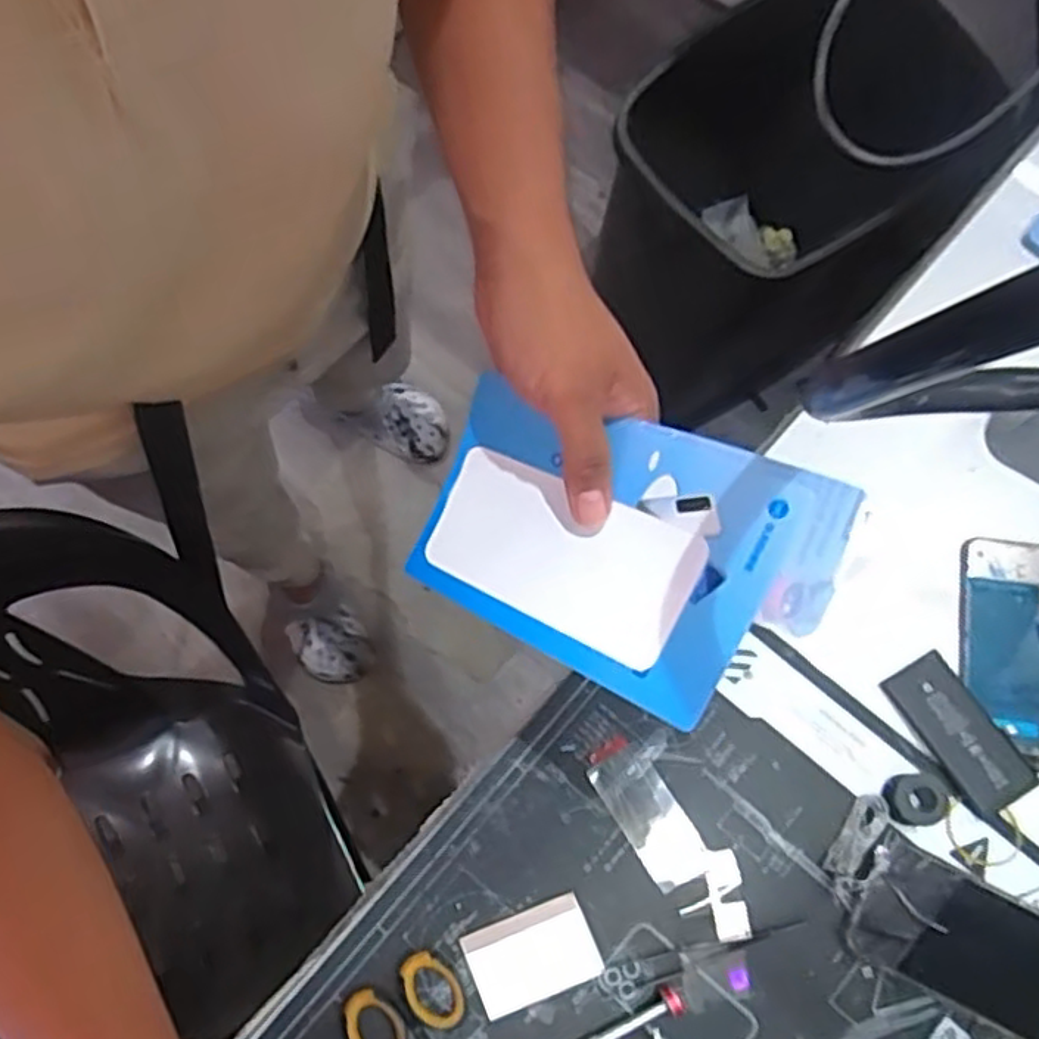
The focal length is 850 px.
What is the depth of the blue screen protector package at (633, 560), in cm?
41.7
